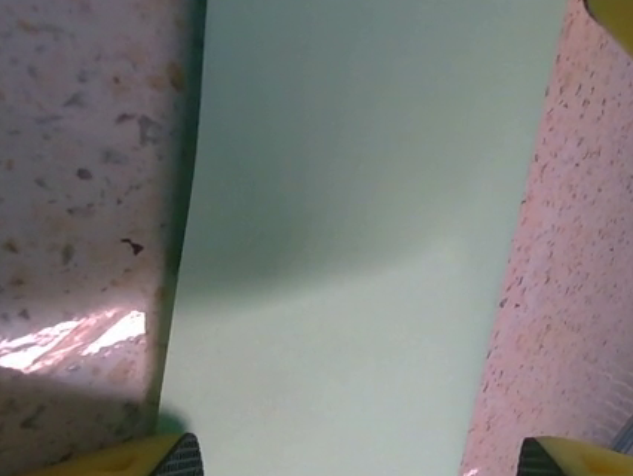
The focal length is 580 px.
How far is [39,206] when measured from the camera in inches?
2.62

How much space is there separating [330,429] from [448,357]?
4.7 centimetres

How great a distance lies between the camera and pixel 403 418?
15.3 centimetres

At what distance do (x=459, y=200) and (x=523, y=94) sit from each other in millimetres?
31

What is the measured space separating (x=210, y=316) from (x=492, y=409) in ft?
0.484

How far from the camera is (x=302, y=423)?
0.392 ft

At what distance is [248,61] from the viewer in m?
0.079

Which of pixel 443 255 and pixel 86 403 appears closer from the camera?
pixel 86 403

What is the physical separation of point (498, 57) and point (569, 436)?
0.273m

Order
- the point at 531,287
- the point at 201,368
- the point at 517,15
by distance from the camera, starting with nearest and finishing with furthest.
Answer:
the point at 201,368, the point at 517,15, the point at 531,287

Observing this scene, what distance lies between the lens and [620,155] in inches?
8.07

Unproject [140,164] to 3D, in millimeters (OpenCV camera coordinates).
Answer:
(-22, -9, 73)

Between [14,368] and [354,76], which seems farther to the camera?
[354,76]

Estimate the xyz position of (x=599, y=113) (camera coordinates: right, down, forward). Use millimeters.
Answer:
(88, -39, 175)

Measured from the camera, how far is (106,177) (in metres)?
0.071

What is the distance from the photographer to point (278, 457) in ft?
0.386

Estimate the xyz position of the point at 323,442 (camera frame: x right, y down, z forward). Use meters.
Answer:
(0.002, 0.046, 0.128)

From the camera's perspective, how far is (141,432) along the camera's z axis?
0.090m

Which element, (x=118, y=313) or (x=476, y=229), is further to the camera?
(x=476, y=229)

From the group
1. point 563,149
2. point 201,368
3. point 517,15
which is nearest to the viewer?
point 201,368

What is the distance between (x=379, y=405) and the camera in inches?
5.54

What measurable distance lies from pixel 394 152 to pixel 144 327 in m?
0.055

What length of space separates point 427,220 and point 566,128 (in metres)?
0.065
